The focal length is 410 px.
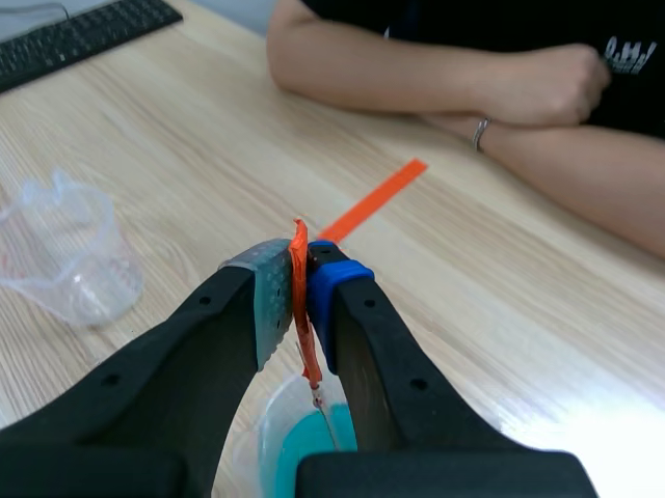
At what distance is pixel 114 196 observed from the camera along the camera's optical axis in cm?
43.1

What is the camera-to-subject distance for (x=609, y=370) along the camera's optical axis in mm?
305

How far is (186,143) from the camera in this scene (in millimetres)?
477

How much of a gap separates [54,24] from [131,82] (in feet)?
0.704

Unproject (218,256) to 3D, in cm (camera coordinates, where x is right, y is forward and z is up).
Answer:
(-11.2, 37.9, -1.0)

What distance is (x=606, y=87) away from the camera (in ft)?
1.273

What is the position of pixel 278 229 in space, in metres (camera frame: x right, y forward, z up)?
(-0.058, 0.395, 0.016)

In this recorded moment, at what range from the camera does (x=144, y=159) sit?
46.3 cm

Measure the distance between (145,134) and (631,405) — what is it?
1.804 feet

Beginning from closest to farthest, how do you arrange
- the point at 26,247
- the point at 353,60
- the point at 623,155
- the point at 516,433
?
the point at 516,433 → the point at 26,247 → the point at 623,155 → the point at 353,60

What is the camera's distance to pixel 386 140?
467mm

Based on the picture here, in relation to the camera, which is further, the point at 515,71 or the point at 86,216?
the point at 515,71

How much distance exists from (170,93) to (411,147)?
0.330 meters

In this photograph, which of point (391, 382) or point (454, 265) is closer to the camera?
point (391, 382)

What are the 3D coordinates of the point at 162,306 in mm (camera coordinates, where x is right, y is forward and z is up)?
(-152, 350, -52)

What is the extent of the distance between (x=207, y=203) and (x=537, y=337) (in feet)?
1.087

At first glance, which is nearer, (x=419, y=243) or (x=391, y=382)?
(x=391, y=382)

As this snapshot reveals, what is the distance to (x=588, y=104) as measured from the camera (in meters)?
0.380

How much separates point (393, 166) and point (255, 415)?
28.3cm

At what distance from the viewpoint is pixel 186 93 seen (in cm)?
53.7

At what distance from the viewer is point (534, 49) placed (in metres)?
0.408

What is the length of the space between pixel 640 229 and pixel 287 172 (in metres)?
0.338

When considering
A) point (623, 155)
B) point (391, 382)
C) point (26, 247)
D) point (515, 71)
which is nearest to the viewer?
point (391, 382)
